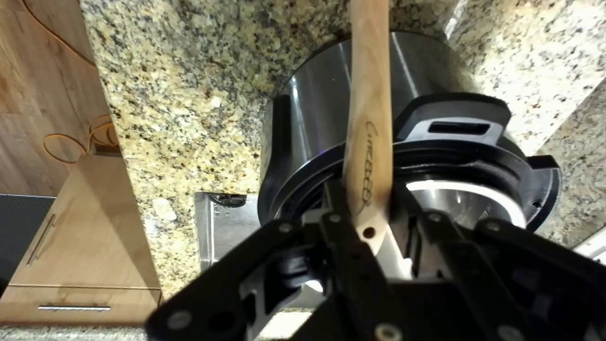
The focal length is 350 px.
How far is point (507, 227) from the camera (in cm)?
11.9
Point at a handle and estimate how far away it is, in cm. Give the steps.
Location: (47, 228)
Edge pixels: (28, 265), (54, 214)
Apparent size = √((54 - 28)² + (265 - 214)²) = 57 px
True size ≈ 20.1 cm
Distance from the camera = focal length · true size / apparent size = 350 · 20.1 / 57 = 123.4 cm
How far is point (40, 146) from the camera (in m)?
1.58
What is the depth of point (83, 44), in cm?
124.7
